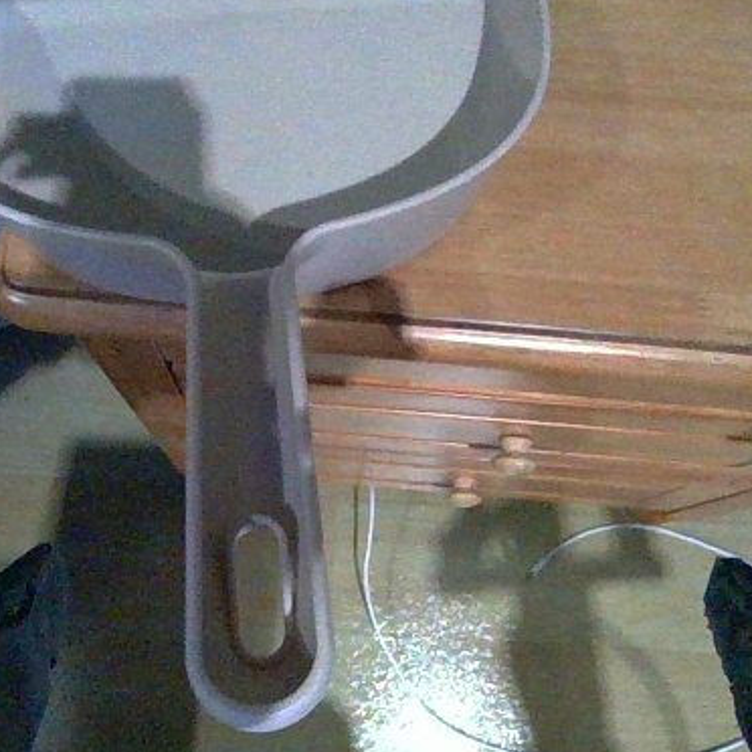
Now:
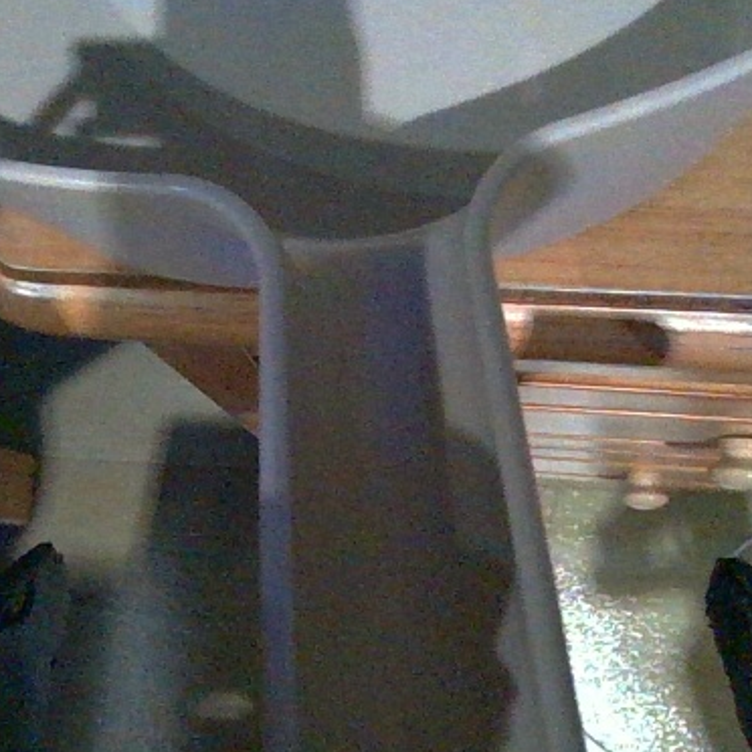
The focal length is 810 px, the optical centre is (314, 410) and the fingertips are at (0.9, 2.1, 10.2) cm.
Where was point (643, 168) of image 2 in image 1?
[381, 247]
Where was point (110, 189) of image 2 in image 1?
[101, 238]
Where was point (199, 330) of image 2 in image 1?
[134, 331]
